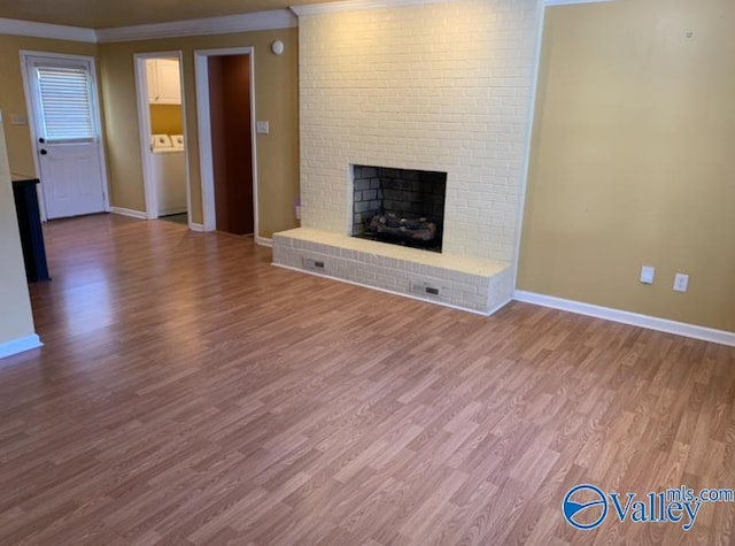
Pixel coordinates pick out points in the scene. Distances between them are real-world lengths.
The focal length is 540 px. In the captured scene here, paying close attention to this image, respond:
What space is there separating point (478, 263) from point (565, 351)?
1.05 m

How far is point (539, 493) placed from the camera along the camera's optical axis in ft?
6.87

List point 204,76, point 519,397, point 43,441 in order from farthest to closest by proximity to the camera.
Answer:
1. point 204,76
2. point 519,397
3. point 43,441

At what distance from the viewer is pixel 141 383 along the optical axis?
2842 mm

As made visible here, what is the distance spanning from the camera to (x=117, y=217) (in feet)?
22.8

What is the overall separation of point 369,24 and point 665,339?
10.7ft

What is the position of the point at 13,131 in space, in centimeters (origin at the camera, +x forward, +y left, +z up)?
(615, 401, 160)

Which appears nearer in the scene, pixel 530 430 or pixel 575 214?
pixel 530 430

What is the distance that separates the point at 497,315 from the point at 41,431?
2866 mm

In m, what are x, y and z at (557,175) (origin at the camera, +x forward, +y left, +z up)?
(3.90, -1.36, 0.70)

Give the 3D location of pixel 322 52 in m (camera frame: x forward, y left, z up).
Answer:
(4.75, 0.40, 1.93)

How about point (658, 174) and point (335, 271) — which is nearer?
point (658, 174)

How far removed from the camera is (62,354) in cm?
314

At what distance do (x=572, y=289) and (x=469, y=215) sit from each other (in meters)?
0.95

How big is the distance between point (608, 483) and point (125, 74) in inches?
263

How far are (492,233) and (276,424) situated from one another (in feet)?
7.87

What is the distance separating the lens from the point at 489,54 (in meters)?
3.90

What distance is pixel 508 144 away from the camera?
156 inches

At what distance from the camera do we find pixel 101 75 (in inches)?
269

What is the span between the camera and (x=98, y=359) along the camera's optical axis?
10.2 ft

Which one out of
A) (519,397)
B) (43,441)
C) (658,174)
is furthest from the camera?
(658,174)

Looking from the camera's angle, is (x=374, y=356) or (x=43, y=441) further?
(x=374, y=356)

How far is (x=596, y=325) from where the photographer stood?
12.5 ft
